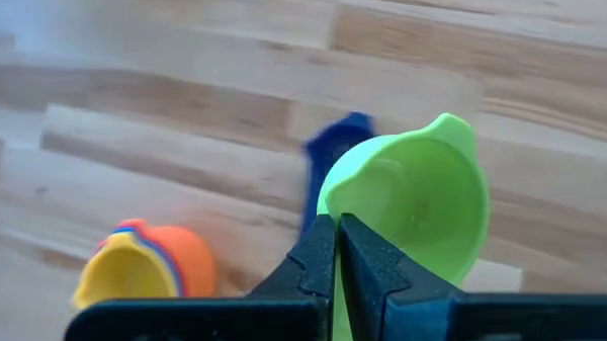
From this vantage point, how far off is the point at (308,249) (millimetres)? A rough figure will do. 78
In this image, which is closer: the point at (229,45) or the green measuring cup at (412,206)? green measuring cup at (412,206)
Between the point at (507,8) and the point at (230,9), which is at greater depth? point at (230,9)
